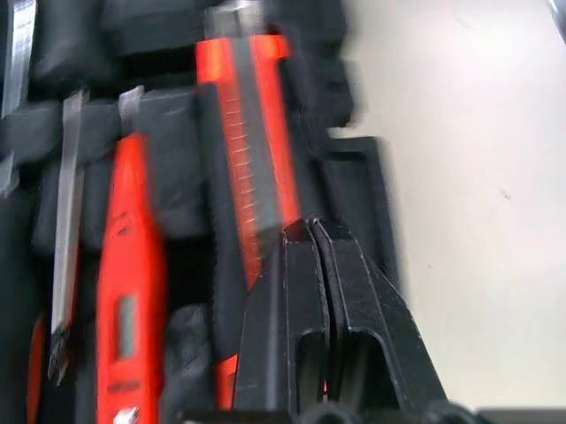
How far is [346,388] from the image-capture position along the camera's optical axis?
0.065 metres

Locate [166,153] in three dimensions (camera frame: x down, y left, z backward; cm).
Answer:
(-1.9, 3.6, -10.8)

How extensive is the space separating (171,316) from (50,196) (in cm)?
5.5

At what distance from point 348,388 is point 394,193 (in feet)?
0.254

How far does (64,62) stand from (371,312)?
0.125m

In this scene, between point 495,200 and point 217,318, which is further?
point 495,200

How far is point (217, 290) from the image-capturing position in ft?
0.325

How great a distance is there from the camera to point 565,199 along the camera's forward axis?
0.121m

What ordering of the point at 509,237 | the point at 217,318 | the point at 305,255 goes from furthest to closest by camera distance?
the point at 509,237 > the point at 217,318 > the point at 305,255

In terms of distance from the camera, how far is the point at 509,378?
108mm

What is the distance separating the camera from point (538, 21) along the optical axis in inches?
5.46

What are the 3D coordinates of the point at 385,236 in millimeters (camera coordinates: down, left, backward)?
(6, -27, -92)

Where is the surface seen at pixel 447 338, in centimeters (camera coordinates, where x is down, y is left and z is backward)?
(4.0, -5.3, -11.2)

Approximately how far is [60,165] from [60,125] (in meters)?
0.014

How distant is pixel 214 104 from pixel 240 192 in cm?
3.1

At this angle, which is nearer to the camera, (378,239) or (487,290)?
(378,239)

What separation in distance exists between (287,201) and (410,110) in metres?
0.066

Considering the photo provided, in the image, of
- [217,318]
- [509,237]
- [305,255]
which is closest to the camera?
[305,255]

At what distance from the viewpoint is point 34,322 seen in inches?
4.09

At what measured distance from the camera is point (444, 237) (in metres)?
0.120

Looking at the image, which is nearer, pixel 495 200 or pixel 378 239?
pixel 378 239

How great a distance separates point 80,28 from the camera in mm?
121

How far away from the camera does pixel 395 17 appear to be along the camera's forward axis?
0.469 feet
